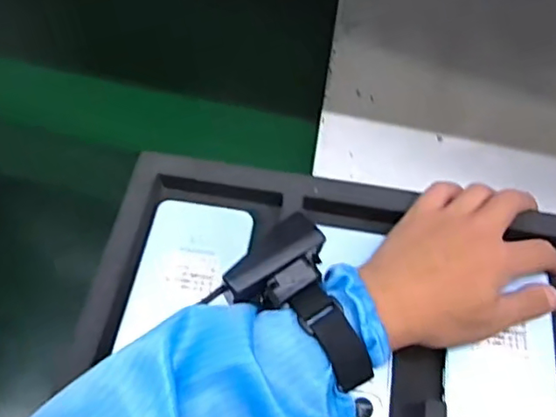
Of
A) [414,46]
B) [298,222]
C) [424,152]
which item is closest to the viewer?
[298,222]

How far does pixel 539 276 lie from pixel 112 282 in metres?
0.31

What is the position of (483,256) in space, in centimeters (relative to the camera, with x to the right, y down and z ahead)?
(13.9, 3.1, 38.7)

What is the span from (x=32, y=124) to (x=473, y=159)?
44.7cm

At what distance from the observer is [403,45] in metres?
0.69

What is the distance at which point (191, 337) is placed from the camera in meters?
0.32

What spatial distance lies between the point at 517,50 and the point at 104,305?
1.842 ft

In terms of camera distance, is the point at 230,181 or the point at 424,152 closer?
the point at 230,181

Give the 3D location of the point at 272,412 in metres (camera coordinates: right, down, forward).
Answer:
(-0.002, 0.103, 0.307)

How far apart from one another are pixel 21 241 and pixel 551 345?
44.8cm

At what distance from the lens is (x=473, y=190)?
42.5 centimetres

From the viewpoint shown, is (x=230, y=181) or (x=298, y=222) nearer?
(x=298, y=222)

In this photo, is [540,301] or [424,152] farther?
[424,152]

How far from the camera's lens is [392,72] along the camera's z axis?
659mm

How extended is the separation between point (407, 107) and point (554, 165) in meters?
0.16

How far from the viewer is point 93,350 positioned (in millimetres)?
387

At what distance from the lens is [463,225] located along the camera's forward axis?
1.315ft

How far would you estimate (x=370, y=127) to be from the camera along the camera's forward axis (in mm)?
614

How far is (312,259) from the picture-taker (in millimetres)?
364

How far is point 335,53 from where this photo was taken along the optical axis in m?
0.68

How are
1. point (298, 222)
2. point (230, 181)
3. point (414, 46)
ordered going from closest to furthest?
point (298, 222) → point (230, 181) → point (414, 46)

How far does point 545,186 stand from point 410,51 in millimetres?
230

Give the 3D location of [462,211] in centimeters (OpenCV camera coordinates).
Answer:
(13.3, 0.0, 41.0)
